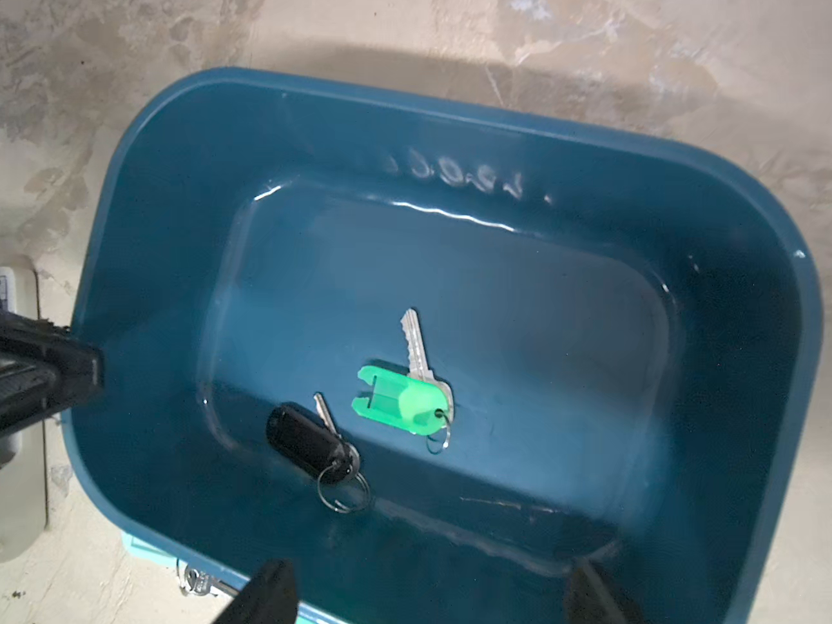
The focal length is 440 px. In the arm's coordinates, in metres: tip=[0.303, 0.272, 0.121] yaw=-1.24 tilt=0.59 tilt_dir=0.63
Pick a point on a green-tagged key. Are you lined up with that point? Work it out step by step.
Green-tagged key: at (406, 403)
Where the gripper would land: (477, 485)
Offset right in the picture ≈ -0.032 m
Offset up in the picture ≈ 0.035 m
Picture right, in the arm's axes = (cos(yaw), sin(yaw)) = (cos(-1.24), sin(-1.24)) = (0.325, -0.946)
Picture up, in the arm's axes = (-sin(yaw), cos(yaw)) = (0.946, 0.325)
Move = offset right × picture right + offset up × picture up = -0.032 × (0.325, -0.946) + 0.035 × (0.946, 0.325) = (0.023, 0.042) m
New position = tip + move = (0.303, 0.272) + (0.023, 0.042) = (0.326, 0.314) m
Distance to move = √(0.023² + 0.042²) = 0.048 m
Lined up (within 0.02 m)? 0.048 ≥ 0.02, so no
